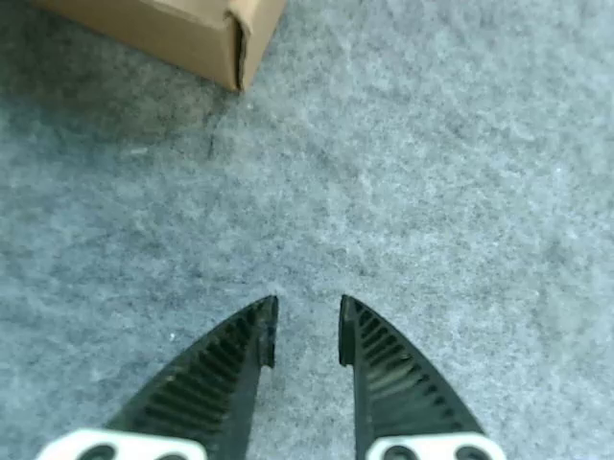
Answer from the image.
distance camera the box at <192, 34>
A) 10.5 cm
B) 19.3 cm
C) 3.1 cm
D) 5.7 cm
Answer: A) 10.5 cm
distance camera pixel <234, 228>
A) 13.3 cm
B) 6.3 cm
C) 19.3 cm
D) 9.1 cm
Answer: A) 13.3 cm
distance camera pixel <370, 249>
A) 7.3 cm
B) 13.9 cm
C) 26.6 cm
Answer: B) 13.9 cm
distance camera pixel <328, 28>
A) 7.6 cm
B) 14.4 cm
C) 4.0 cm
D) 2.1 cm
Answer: B) 14.4 cm
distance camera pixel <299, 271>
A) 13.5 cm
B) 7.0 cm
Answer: A) 13.5 cm
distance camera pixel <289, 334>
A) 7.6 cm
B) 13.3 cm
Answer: B) 13.3 cm
